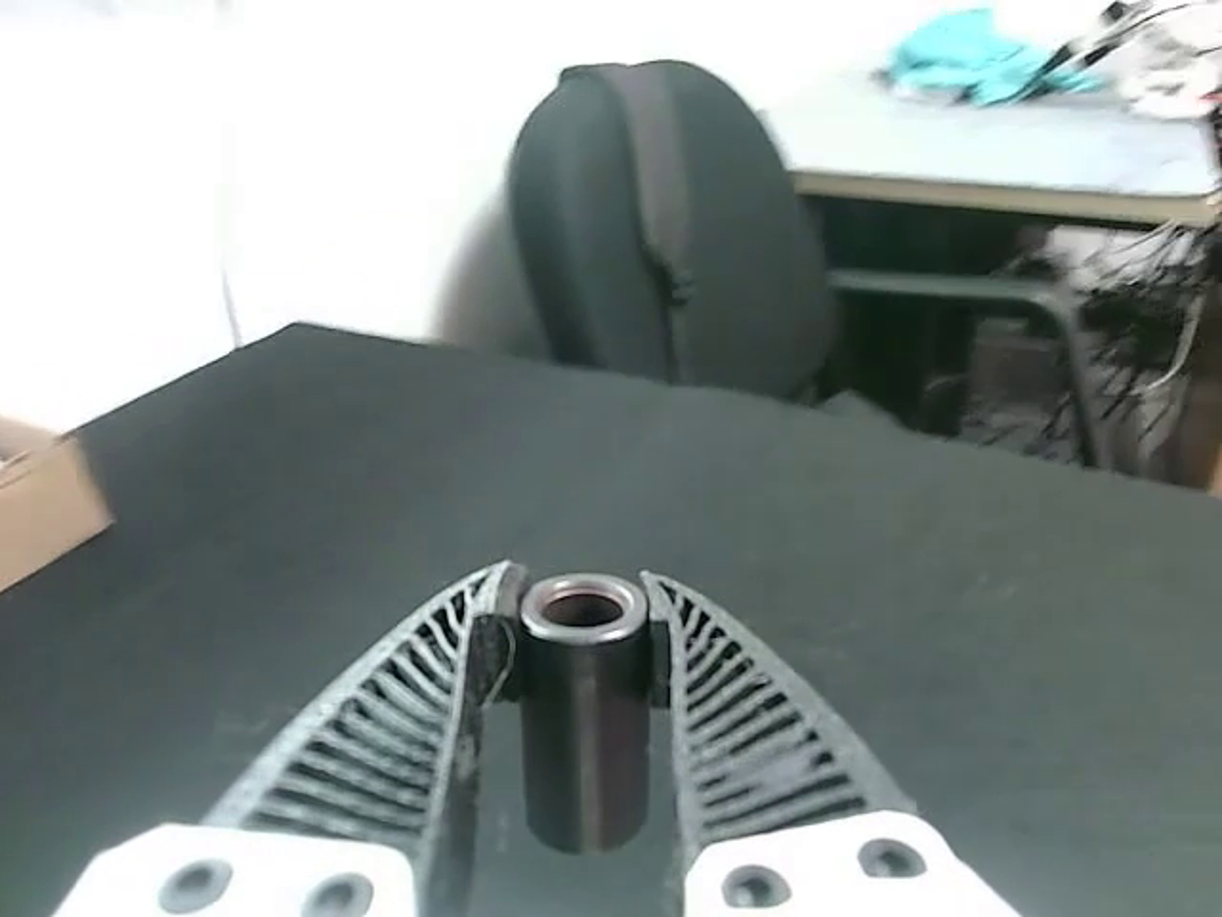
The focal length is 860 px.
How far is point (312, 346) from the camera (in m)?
0.598
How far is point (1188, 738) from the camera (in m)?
0.276
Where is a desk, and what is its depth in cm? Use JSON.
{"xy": [1012, 161], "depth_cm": 101.3}
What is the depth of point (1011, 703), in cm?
29.2
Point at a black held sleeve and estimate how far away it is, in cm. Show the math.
Pixel: (583, 726)
Endpoints: (585, 575), (585, 851)
Size in the image = 851 - 575 = 276 px
Physical size: about 4.0 cm
Depth = focal length * physical size / size in the image = 860 * 4.0 / 276 = 12.5 cm
